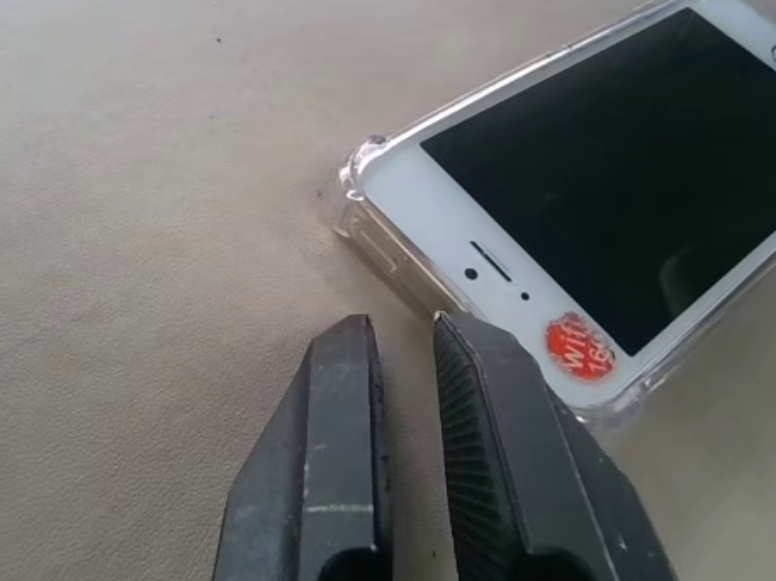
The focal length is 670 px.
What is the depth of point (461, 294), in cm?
10.3
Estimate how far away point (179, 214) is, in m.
0.12
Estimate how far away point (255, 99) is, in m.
0.14
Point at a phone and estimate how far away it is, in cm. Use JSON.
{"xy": [612, 245], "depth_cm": 11.4}
